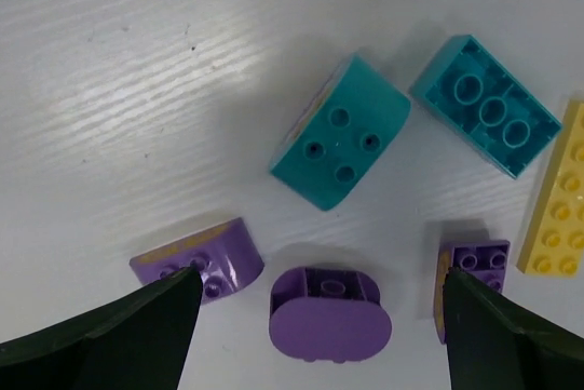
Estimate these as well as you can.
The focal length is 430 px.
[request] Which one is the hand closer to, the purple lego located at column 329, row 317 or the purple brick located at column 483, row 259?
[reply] the purple lego
